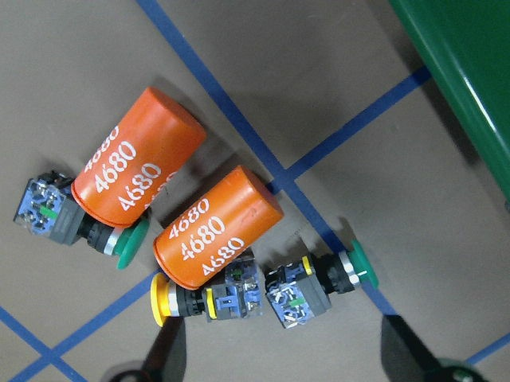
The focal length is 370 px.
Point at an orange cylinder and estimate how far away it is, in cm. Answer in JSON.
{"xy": [156, 137], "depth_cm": 21.2}
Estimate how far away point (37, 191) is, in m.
0.236
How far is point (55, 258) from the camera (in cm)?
27.7
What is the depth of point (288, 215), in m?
0.278
